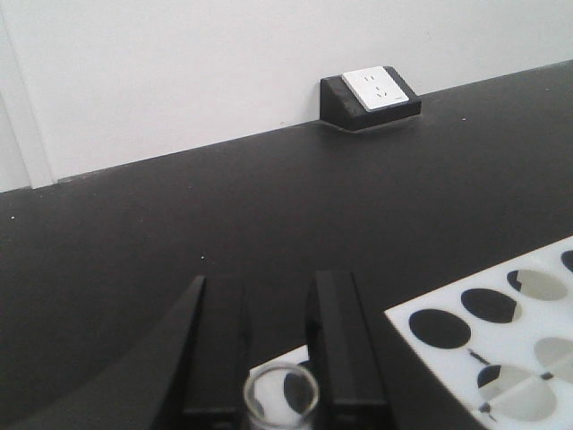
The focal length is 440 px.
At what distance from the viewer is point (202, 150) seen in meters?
0.643

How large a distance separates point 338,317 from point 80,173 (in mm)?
564

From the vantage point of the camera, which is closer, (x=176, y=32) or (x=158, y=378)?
(x=158, y=378)

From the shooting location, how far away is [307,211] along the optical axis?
46.6 cm

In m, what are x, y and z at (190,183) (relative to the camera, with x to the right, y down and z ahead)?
(-0.109, -0.014, 0.543)

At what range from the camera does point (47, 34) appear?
510mm

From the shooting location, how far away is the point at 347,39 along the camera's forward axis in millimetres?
722

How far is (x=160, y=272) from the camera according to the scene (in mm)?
378

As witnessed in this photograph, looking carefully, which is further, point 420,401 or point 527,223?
point 527,223

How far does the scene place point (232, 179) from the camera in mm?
549

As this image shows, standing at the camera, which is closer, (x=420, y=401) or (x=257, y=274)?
(x=420, y=401)

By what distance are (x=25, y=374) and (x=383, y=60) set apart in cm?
69.7

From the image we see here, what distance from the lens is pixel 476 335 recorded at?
0.168 metres

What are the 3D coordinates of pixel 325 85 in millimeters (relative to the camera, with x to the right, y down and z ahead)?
(76, -176, 713)

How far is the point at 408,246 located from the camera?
0.396 meters

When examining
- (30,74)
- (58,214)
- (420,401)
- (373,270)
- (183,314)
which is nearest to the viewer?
(420,401)

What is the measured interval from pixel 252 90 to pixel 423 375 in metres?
0.623

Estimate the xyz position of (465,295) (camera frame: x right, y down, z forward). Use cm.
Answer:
(8.0, 4.3, 18.9)

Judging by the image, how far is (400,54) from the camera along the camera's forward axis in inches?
31.07

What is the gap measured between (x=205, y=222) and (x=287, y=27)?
35.9 centimetres

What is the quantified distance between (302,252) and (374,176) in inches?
7.20

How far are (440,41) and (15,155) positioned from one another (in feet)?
2.378

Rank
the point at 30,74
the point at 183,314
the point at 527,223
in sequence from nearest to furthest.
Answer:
1. the point at 183,314
2. the point at 527,223
3. the point at 30,74
